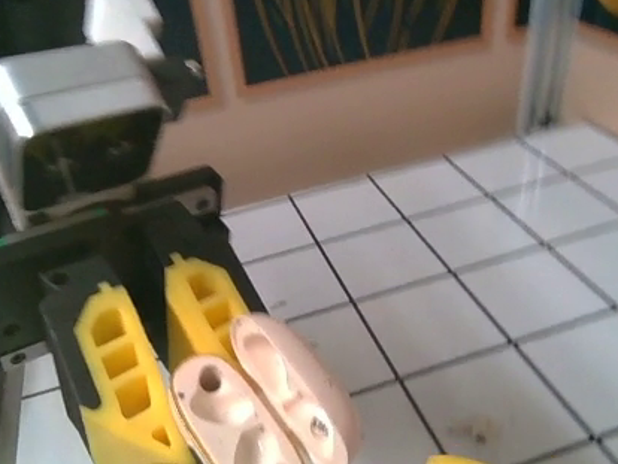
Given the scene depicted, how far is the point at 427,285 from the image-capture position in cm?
54.7

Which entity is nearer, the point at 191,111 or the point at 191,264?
the point at 191,264

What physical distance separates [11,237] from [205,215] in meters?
0.07

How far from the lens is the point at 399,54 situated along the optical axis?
2.439 ft

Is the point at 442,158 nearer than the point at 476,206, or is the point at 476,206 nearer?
the point at 476,206

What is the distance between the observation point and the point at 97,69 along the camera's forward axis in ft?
0.49

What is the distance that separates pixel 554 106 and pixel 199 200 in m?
0.72

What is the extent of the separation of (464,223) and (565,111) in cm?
30.8

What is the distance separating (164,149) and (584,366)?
506 mm

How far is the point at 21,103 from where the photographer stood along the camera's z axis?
0.14 m

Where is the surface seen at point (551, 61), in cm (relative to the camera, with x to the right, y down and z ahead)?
(31.5, -22.0, 79.2)

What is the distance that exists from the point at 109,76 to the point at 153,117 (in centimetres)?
1.5

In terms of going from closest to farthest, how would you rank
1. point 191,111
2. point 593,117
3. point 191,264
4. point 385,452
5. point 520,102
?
point 191,264, point 385,452, point 191,111, point 593,117, point 520,102

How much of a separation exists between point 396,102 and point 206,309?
2.058ft

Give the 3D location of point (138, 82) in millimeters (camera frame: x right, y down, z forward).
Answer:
(-45, -39, 155)

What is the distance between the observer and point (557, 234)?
0.59 meters

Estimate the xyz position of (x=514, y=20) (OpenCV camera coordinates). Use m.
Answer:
(0.258, -0.266, 0.769)

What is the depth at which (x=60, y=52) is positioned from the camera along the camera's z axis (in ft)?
0.49

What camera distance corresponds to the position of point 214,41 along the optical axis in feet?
2.18

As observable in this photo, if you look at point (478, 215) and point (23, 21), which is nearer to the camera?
point (23, 21)

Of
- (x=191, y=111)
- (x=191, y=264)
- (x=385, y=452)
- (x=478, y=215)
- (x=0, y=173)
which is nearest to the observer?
(x=0, y=173)

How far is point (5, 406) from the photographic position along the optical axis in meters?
0.47

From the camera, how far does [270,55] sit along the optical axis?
0.69 metres
